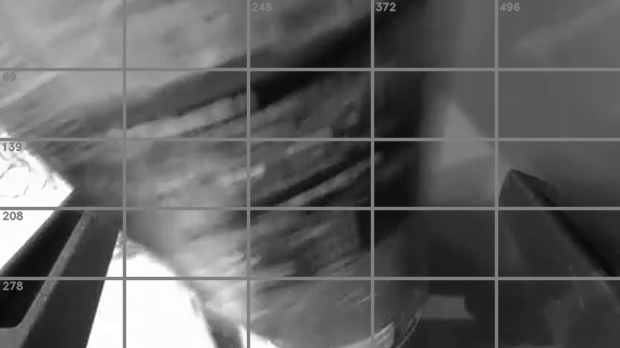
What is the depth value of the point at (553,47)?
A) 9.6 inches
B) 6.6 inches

A)

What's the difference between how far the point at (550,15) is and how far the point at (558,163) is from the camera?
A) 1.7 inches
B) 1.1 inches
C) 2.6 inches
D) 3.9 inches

A)

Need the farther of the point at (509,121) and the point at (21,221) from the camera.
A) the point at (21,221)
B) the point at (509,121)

A)

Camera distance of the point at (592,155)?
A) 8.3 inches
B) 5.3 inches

A)

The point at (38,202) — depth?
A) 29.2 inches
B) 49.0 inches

B)

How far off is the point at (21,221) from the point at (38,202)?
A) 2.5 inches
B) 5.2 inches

A)

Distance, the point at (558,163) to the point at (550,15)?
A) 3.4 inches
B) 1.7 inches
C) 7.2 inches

A)

